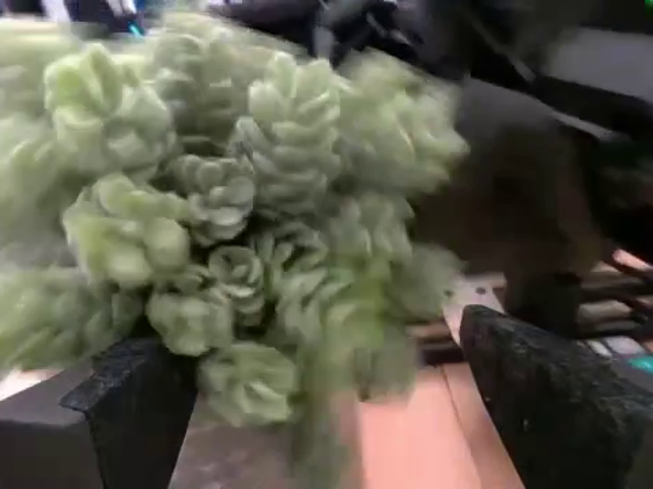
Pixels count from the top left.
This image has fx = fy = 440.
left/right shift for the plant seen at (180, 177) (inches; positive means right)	-1.3
